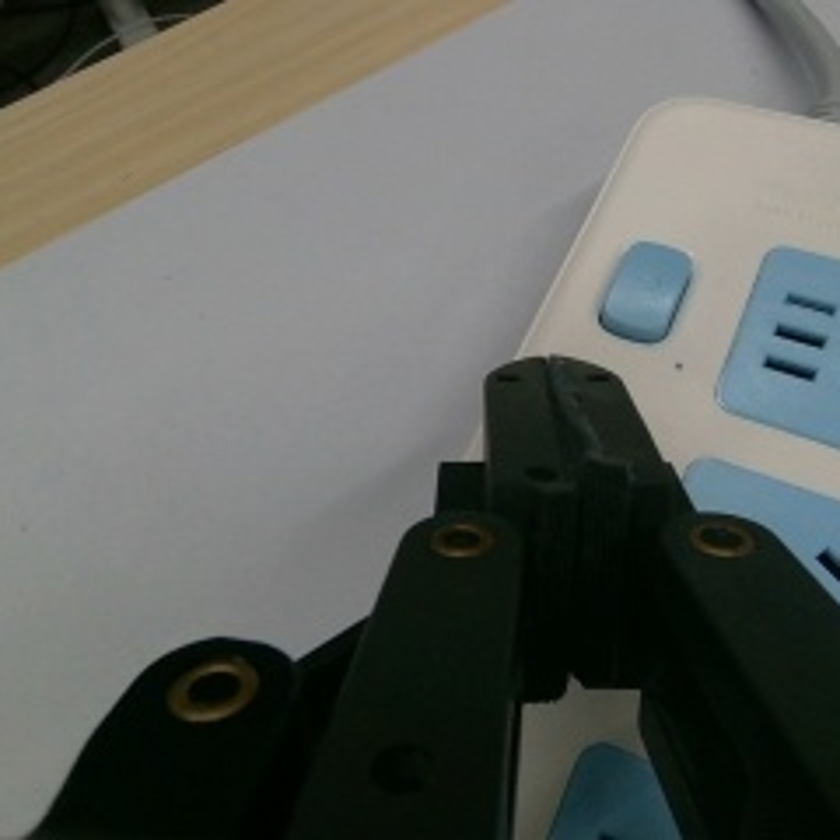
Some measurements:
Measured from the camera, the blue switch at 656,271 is 127 millimetres away.
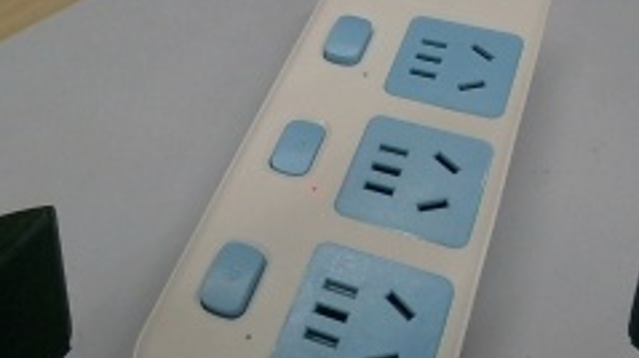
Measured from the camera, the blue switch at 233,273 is 140 millimetres away.
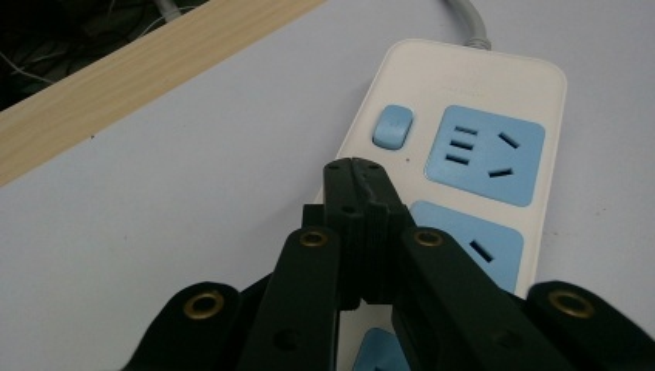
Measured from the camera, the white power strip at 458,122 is 124 millimetres away.
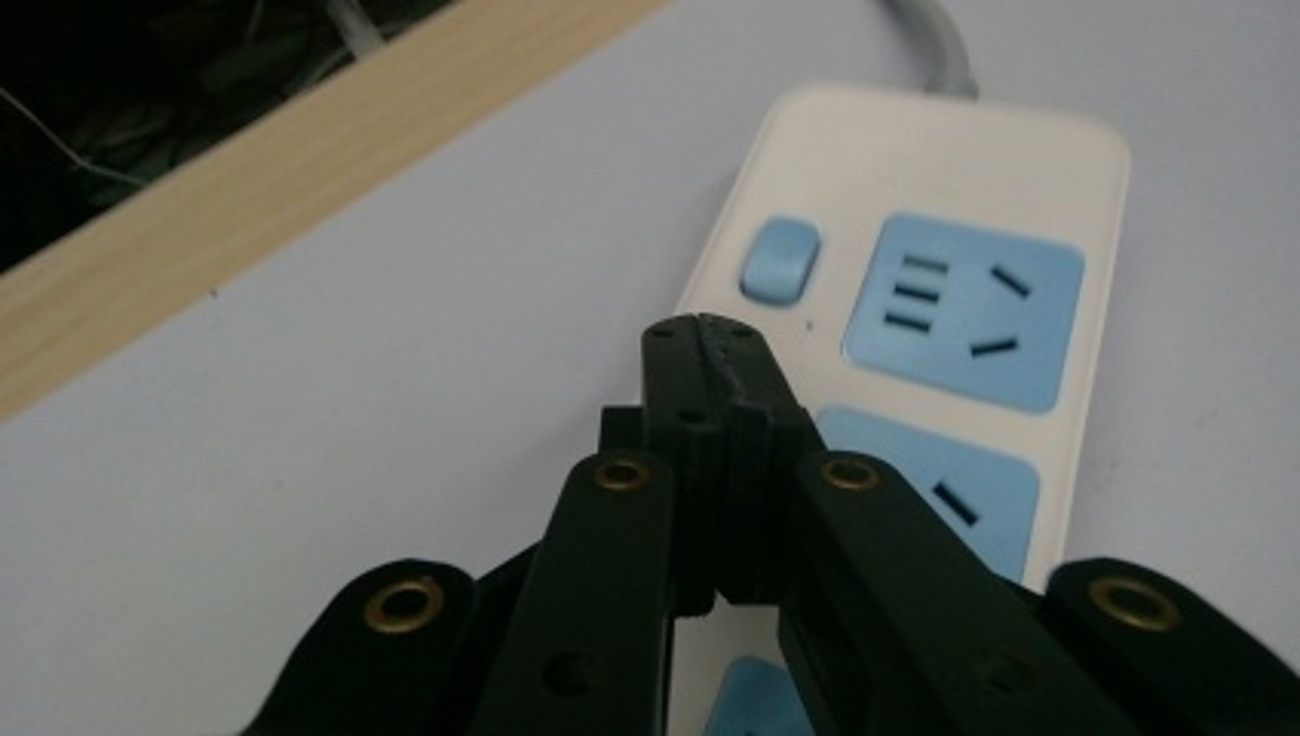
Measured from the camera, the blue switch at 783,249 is 128 millimetres away.
